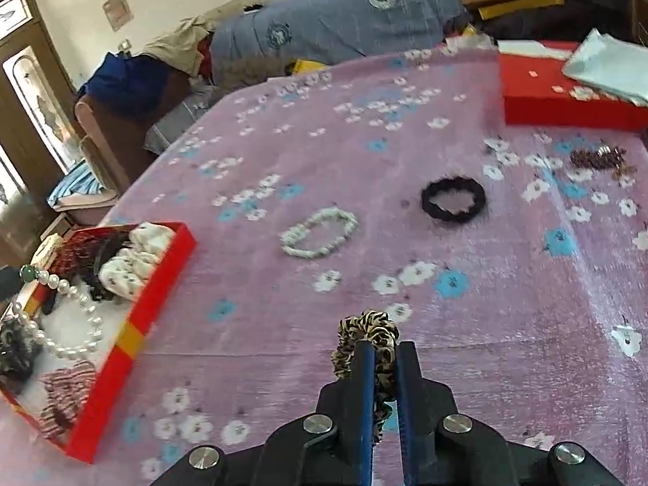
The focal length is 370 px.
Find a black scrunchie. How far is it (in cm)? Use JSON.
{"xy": [445, 185], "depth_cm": 32.1}
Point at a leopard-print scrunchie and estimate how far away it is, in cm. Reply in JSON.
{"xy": [373, 327], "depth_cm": 13.2}
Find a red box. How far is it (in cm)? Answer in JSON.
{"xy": [538, 93], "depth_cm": 34.6}
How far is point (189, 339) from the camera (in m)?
0.271
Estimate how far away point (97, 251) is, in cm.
33.1
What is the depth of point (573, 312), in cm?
20.6
